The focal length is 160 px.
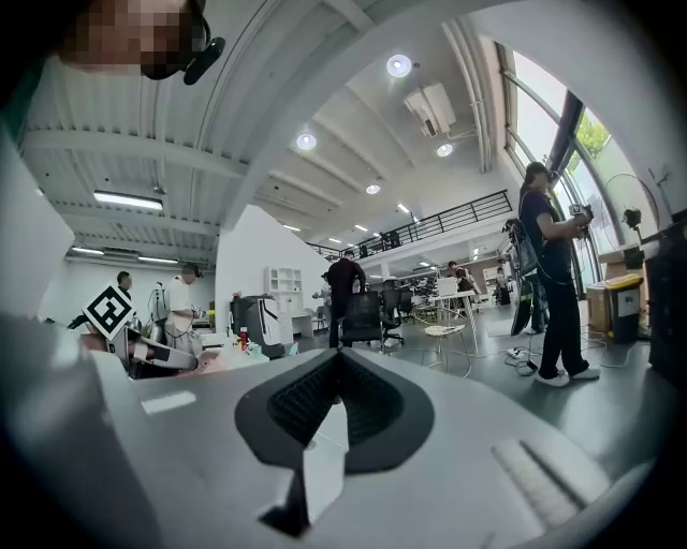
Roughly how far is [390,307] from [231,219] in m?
2.994

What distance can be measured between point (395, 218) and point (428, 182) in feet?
8.544

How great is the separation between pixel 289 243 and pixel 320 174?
3.297 m

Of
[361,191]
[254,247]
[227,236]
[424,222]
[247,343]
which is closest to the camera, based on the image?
[247,343]

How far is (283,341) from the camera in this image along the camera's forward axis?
3.183 m

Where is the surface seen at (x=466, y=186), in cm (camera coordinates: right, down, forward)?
(438.2, -282.5, 440.2)

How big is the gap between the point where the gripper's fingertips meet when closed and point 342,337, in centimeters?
187.7

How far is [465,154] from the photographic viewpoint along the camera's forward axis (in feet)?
13.779

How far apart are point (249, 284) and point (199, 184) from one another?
2099 millimetres

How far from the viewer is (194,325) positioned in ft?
8.946

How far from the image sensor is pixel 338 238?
31.461 feet

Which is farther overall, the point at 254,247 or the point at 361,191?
the point at 361,191

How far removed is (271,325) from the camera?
2.379m

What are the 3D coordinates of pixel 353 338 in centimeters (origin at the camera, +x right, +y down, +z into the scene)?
(16.2, 79.1, 173.0)

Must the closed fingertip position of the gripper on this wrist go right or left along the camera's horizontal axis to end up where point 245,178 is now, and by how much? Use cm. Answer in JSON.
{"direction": "left", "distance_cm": 108.2}

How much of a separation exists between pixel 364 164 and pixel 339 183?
52.13 inches

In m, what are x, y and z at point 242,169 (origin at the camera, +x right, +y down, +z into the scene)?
(-1.144, -1.156, 1.577)

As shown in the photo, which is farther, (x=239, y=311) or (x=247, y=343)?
(x=239, y=311)

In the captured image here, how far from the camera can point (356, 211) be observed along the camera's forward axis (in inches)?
293.25

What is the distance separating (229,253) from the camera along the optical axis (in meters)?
2.701

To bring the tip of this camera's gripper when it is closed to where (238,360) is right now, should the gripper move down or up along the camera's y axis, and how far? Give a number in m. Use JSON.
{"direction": "down", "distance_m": 0.620}

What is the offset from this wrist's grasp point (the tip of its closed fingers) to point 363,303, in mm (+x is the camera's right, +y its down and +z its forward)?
(341, 448, 2096)

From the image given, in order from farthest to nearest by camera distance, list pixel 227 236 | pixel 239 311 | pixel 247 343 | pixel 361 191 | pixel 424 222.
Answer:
pixel 361 191
pixel 424 222
pixel 227 236
pixel 239 311
pixel 247 343

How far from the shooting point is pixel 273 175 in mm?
5121

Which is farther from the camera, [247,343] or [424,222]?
[424,222]

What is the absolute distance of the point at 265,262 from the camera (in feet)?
12.103

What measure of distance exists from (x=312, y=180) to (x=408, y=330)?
618.8cm
